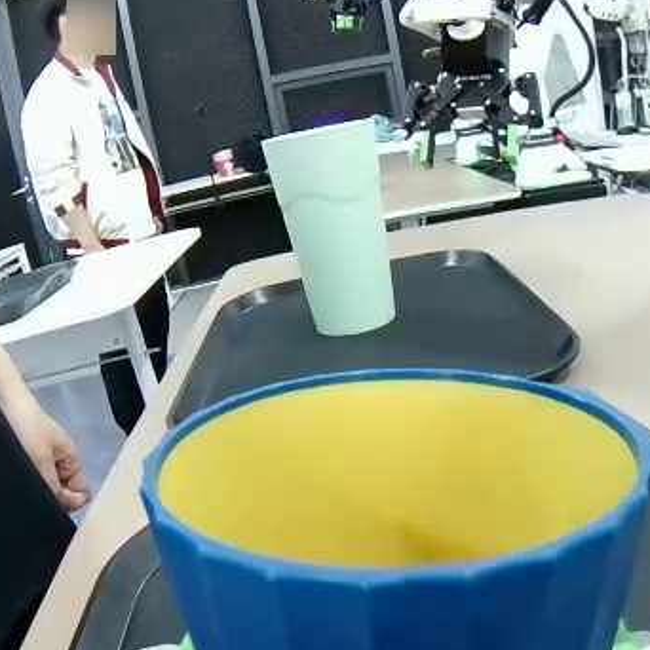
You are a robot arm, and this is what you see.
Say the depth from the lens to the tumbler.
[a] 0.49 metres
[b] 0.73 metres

[a] 0.49 metres

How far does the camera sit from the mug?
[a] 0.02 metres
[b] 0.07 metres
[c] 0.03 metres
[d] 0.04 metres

[b] 0.07 metres

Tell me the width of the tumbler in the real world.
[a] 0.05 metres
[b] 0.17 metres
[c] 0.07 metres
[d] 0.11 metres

[c] 0.07 metres

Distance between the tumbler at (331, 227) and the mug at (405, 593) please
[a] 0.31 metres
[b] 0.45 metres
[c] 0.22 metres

[b] 0.45 metres

